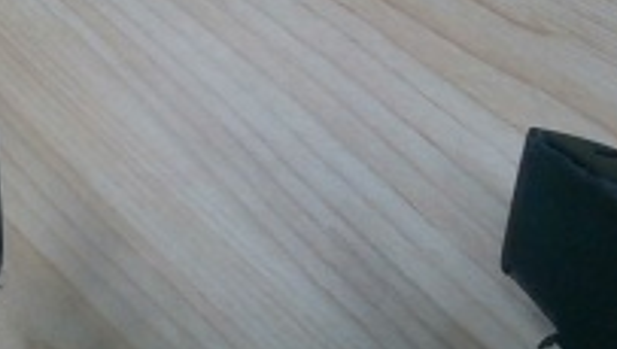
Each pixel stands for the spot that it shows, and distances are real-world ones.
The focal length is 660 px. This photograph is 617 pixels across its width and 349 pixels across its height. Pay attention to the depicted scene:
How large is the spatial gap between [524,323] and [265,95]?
0.223 ft

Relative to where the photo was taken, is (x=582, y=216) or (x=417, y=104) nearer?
(x=582, y=216)

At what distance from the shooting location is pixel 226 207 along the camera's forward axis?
0.132 meters

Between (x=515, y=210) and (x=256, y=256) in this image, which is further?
(x=256, y=256)

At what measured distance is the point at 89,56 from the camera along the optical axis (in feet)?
0.502

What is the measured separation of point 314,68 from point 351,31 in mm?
15

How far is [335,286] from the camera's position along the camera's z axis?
0.410 ft

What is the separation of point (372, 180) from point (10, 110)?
0.082 metres

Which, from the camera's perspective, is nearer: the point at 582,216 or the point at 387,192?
the point at 582,216

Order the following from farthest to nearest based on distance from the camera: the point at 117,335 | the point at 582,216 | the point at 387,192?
1. the point at 387,192
2. the point at 117,335
3. the point at 582,216

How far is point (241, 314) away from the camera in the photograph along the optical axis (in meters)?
0.121

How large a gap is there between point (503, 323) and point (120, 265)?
0.227 ft

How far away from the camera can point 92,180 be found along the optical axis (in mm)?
134

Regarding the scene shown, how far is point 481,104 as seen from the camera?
0.150 m

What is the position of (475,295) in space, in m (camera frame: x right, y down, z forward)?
(0.029, 0.021, 0.126)

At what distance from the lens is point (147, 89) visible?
148 mm

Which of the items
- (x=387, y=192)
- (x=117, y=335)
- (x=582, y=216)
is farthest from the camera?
(x=387, y=192)

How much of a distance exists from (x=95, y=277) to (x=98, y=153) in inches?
1.15

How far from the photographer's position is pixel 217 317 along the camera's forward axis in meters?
0.120

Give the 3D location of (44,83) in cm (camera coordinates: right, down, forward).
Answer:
(-6.2, -2.1, 14.7)

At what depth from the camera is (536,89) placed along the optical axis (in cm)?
15.4

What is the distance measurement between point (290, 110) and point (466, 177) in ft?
0.126

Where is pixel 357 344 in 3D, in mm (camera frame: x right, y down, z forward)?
(8, 29, 119)
